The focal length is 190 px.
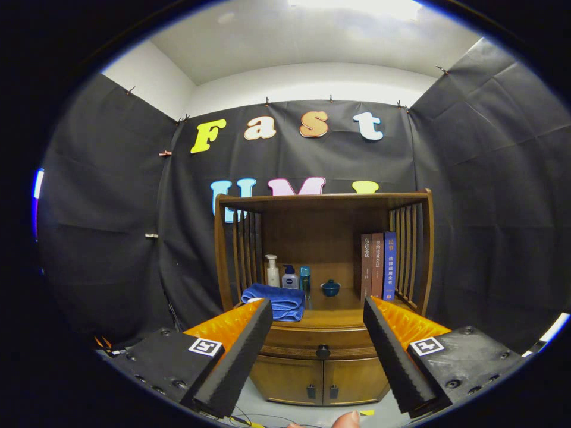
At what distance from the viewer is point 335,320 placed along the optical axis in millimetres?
436

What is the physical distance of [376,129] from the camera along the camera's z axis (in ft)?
3.802

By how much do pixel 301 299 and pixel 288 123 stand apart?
126.9cm

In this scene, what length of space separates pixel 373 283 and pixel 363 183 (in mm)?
753

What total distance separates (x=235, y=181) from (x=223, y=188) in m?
0.091

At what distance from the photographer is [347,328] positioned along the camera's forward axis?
38.6cm

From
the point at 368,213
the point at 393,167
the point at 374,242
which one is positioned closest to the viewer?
the point at 374,242

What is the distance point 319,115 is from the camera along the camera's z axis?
49.22 inches

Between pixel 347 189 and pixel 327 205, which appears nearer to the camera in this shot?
pixel 327 205

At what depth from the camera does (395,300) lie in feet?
1.664

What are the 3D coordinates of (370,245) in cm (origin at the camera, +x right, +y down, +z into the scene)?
(26.5, 11.5, 56.5)

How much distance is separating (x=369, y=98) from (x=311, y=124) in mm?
640

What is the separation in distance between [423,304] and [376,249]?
10.15 inches

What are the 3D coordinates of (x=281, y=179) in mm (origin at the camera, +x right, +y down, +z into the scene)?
(-32, -241, 1187)

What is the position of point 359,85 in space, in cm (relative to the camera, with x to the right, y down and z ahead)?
(59.9, -138.1, 131.8)

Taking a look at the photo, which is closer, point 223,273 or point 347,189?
point 223,273

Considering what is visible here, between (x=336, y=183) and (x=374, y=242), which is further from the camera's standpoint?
(x=336, y=183)

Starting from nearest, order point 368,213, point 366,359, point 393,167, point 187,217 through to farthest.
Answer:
point 366,359
point 368,213
point 393,167
point 187,217

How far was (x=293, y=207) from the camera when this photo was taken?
0.632 metres

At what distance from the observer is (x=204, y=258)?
116.3cm

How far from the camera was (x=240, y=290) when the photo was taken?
0.564 m

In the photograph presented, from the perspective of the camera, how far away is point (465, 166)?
2.113 ft

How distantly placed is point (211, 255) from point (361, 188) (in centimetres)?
103.9
